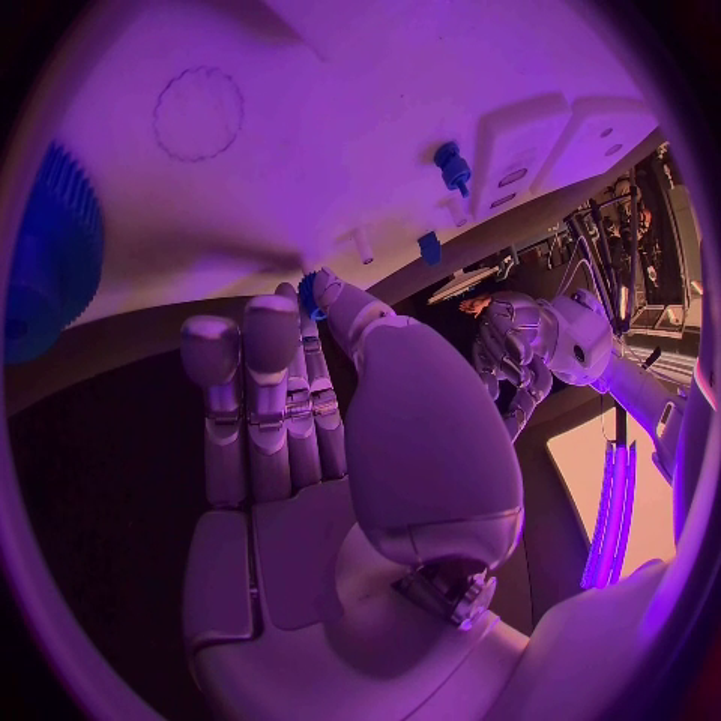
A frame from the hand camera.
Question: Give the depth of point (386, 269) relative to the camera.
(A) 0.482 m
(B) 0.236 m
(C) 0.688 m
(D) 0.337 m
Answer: (B)

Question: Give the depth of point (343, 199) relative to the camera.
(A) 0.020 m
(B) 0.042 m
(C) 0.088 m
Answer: (C)

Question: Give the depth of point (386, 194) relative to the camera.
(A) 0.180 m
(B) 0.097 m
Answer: (B)

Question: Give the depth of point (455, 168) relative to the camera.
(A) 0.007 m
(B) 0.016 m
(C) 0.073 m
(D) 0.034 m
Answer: (C)

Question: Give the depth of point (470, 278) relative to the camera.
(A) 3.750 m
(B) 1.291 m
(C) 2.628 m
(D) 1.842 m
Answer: (B)

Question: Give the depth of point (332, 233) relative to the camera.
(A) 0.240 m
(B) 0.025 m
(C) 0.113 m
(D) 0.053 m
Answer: (C)

